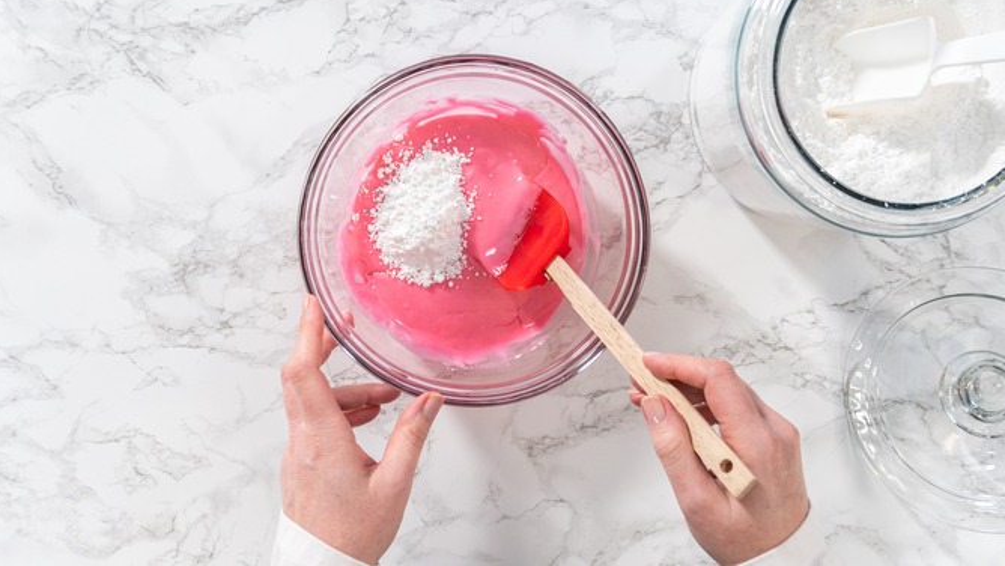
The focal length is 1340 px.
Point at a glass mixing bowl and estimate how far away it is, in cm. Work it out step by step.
Position in the image: (596, 194)
Edges: (301, 206), (647, 243)
Apparent size = √((647 - 301)² + (243 - 206)²) = 348 px
Physical size ≈ 21.7 cm
Depth = focal length × physical size / apparent size = 1340 × 21.7 / 348 = 83.6 cm
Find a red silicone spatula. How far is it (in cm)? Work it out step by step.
Position in the image: (611, 331)
Edges: (527, 223), (746, 491)
Apparent size = √((746 - 527)² + (491 - 223)²) = 346 px
Physical size ≈ 20.4 cm
Depth = focal length × physical size / apparent size = 1340 × 20.4 / 346 = 79.0 cm
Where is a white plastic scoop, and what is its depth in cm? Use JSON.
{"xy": [923, 56], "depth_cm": 73.5}
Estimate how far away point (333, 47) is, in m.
0.865
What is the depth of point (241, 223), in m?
0.872
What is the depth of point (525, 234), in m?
0.794
